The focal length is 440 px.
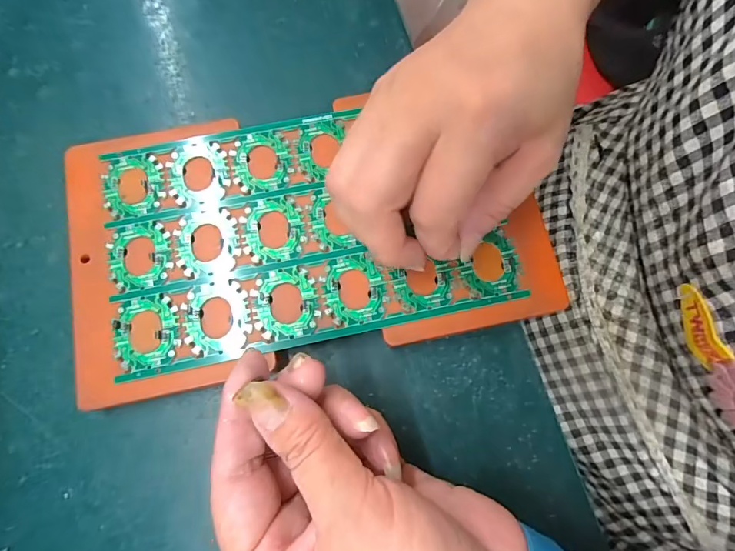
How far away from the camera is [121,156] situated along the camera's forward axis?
0.764 feet

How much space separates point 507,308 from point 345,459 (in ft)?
0.38

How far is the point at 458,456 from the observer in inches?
8.34

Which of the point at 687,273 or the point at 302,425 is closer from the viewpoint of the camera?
the point at 302,425

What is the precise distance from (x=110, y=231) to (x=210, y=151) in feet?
0.21

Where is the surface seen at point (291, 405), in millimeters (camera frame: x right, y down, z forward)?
(-25, 43, 145)

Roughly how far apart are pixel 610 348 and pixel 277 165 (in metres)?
0.21

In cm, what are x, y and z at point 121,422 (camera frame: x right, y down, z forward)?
(-11.9, 7.1, 21.4)

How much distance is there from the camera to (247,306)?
0.702 ft

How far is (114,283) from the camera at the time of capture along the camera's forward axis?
217mm

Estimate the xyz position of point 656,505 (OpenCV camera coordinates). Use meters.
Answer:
(0.161, 0.128, 0.246)

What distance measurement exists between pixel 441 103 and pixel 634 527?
10.42 inches

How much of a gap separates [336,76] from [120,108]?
0.13 m

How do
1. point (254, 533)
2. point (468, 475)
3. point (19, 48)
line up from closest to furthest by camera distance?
point (254, 533), point (468, 475), point (19, 48)

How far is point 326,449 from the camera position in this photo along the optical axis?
0.14 meters

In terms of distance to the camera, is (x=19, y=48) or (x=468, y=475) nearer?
(x=468, y=475)

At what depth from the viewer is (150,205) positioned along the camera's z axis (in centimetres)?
22.7

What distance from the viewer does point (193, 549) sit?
199mm

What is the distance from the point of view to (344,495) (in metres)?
0.13

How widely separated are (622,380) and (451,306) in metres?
0.11

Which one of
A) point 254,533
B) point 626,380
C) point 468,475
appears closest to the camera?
point 254,533

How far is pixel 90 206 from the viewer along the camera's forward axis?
228 millimetres

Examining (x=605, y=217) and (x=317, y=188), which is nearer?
(x=317, y=188)
